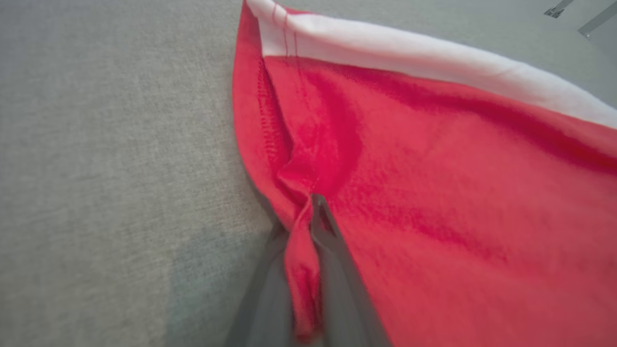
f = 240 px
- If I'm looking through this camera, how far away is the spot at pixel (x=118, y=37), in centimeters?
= 10.7
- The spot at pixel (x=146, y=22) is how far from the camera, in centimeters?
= 11.5
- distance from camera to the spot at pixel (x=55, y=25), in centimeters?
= 10.1
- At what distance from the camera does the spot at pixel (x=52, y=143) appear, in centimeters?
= 7.9
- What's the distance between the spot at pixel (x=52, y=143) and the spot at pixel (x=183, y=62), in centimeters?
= 6.0
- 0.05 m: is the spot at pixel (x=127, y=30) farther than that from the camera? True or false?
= True
